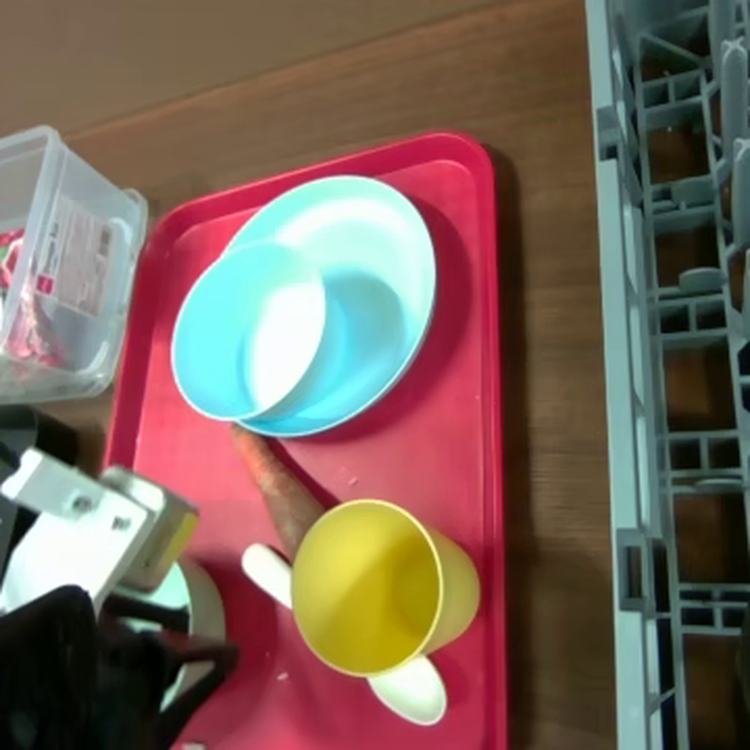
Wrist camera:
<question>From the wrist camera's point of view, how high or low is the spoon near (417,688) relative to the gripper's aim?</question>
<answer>Down: 22.4 centimeters.</answer>
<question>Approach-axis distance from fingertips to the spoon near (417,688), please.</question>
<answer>18.0 centimeters.</answer>
